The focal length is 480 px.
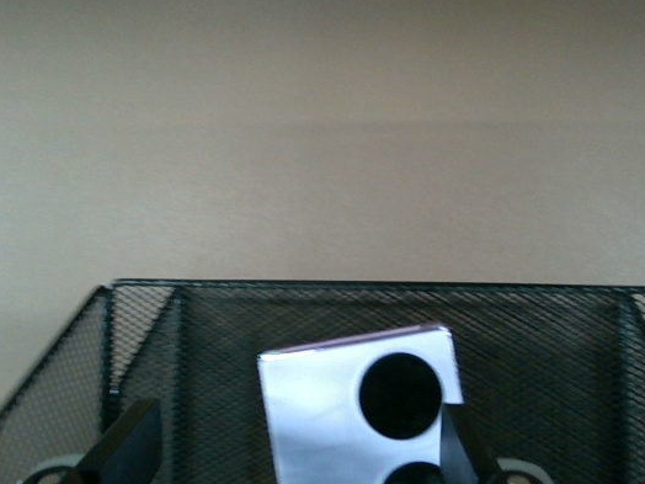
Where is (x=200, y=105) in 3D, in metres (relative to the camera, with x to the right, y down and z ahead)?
(-0.074, -0.083, 0.292)

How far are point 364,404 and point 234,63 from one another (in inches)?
8.49

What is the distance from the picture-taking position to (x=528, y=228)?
0.256 metres

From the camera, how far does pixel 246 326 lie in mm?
271

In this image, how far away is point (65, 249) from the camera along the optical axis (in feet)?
0.970

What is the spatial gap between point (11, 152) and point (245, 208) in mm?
161

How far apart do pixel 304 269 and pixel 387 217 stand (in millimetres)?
55

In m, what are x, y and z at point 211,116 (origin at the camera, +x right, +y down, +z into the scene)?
(-0.067, -0.076, 0.290)

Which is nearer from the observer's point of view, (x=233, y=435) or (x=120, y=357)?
(x=120, y=357)

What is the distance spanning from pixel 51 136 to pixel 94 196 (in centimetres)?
5.1

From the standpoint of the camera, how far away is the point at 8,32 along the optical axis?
1.043ft

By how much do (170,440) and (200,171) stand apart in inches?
6.10

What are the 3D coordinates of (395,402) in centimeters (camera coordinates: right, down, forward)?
(2.7, 5.9, 17.6)

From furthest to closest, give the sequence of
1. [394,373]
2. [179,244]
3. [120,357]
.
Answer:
[179,244] > [120,357] > [394,373]

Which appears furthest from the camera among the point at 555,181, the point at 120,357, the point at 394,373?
the point at 555,181

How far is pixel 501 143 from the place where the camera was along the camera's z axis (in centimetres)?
26.3

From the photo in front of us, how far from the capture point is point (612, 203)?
0.250 meters

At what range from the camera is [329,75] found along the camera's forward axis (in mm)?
281

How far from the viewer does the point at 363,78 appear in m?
0.278

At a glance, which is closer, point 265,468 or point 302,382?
point 302,382

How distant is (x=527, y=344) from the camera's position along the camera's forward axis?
9.78 inches

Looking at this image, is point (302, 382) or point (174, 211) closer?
point (302, 382)

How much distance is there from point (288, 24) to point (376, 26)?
0.174 ft
